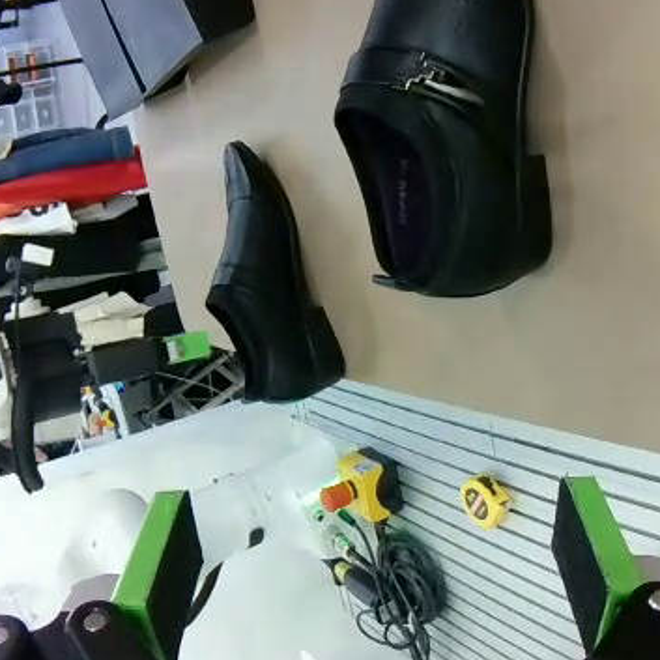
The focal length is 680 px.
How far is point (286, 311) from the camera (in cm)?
64.0
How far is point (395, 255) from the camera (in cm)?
37.4
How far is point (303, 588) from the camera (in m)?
2.039
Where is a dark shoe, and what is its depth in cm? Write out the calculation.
Location: (258, 300)
Edges: (226, 192), (298, 399)
Span in the image = sqrt((298 - 226)^2 + (399 - 192)^2) = 219 px
Actual span: about 22.2 cm
Distance from the camera = focal length * actual span / span in the image = 680 * 22.2 / 219 = 68.9 cm
